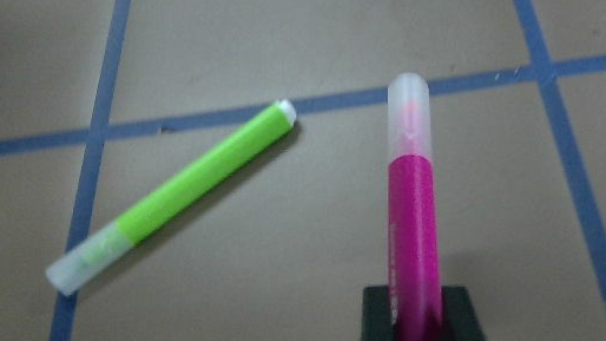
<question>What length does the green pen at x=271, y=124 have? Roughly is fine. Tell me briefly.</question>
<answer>Roughly 13 cm.</answer>
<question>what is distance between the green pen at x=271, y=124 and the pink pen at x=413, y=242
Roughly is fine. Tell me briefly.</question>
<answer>Approximately 13 cm.</answer>
